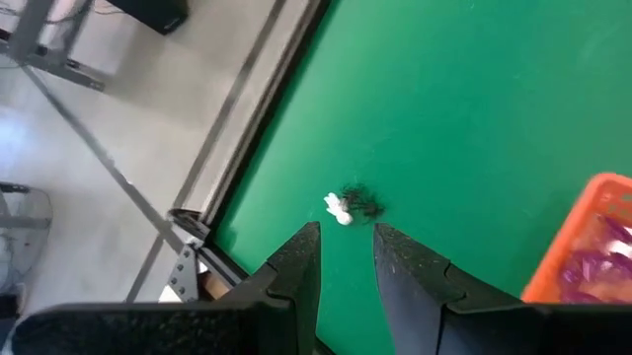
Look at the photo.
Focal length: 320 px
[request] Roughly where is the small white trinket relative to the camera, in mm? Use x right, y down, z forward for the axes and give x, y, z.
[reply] [19, 26, 326]
